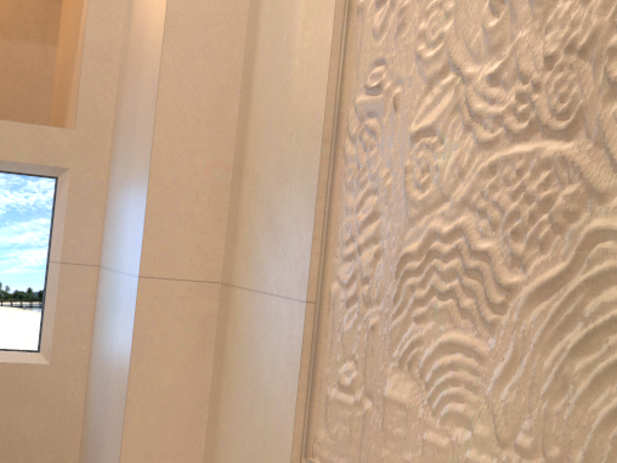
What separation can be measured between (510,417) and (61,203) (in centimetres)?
137

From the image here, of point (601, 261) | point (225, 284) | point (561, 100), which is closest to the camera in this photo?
point (601, 261)

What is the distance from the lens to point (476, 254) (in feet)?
3.87

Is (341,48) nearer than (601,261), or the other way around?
(601,261)

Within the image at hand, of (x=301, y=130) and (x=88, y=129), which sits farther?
(x=88, y=129)

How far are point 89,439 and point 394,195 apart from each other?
1.05 metres

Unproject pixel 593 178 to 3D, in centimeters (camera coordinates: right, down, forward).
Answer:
(27, -5, 100)

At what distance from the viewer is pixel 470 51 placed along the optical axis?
1.25m

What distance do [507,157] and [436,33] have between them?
0.26 meters

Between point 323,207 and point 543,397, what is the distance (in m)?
0.61

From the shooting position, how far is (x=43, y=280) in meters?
2.24

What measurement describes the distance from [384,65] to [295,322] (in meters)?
0.40

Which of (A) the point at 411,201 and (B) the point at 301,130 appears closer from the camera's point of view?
(A) the point at 411,201

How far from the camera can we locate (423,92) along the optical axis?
1.34 m

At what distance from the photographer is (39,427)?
2221mm

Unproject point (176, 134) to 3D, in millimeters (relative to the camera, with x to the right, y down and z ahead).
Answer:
(-233, -173, 1928)

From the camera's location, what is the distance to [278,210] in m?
1.72

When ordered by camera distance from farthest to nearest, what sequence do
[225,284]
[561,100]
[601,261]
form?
[225,284] > [561,100] > [601,261]

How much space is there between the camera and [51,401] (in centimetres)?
223

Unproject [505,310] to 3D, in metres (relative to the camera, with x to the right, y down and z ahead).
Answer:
(0.21, 0.08, 1.12)

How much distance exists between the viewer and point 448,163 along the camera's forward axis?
49.7 inches

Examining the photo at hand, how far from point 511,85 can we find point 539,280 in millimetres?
226

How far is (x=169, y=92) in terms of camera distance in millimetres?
1922
